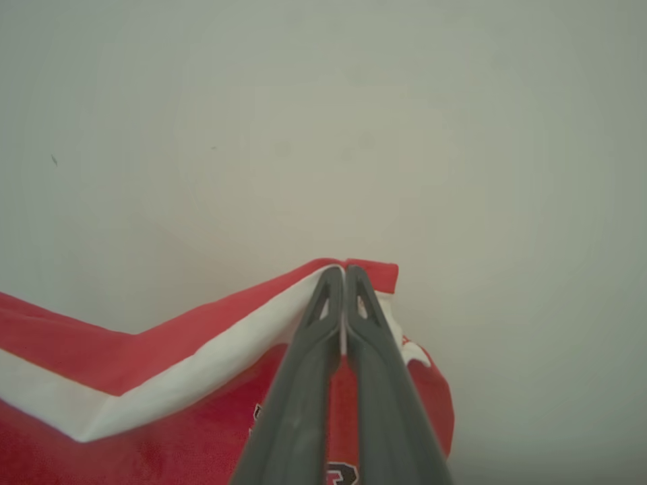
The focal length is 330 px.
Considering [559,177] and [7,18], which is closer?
[559,177]

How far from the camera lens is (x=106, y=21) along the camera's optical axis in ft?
0.844

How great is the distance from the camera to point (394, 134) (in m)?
0.240

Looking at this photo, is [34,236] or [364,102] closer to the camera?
[364,102]

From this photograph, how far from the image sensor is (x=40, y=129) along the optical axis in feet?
0.980

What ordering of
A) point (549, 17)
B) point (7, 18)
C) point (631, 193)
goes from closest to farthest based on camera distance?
point (549, 17)
point (631, 193)
point (7, 18)

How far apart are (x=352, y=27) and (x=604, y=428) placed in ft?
1.377

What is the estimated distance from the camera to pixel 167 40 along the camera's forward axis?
0.828ft

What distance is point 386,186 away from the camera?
254 millimetres

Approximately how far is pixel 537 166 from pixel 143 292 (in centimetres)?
36.2

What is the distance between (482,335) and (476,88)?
20.2 centimetres

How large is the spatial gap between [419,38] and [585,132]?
0.134 metres

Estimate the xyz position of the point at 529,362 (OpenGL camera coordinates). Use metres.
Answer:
(0.185, -0.108, -0.279)

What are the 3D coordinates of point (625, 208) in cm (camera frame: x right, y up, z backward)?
(22.5, 2.6, -22.2)

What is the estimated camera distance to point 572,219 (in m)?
0.233

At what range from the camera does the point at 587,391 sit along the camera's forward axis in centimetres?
27.8

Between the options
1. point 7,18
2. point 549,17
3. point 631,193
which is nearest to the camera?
point 549,17

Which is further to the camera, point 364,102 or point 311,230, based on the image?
point 311,230

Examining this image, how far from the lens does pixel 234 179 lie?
0.910 ft

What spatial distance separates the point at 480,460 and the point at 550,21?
39.8 cm

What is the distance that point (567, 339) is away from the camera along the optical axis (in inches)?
10.43

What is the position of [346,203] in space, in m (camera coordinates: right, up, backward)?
(0.019, 0.032, -0.265)

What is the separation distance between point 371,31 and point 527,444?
1.313 ft
